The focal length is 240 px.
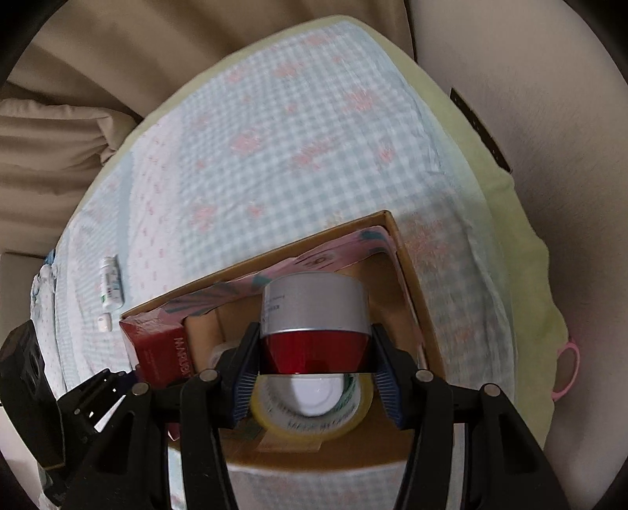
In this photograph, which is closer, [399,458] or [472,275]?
[399,458]

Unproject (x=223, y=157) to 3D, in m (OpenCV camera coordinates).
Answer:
(-0.130, -0.157, 0.300)

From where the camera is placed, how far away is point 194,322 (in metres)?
0.286

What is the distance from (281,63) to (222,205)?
26.6cm

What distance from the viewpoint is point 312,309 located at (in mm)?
95

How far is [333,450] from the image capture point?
0.144 metres

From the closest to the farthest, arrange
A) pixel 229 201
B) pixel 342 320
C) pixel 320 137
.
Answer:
pixel 342 320 → pixel 320 137 → pixel 229 201

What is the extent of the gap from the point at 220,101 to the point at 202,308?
0.346 m

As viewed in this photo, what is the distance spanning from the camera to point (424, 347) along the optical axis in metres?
0.123

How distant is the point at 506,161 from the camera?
1.034 ft

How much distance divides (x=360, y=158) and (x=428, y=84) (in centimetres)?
16.3

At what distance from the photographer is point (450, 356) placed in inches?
7.55

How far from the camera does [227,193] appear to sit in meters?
0.288

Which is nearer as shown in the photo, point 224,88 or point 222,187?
point 222,187

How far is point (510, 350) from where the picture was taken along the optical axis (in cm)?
16.1

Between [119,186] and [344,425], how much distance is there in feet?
2.094

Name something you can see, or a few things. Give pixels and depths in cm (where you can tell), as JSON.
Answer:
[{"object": "wall", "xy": [549, 117]}, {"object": "silver lid", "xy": [316, 314], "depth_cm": 9.4}]

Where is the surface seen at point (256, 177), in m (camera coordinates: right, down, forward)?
(-0.070, -0.111, 0.275)
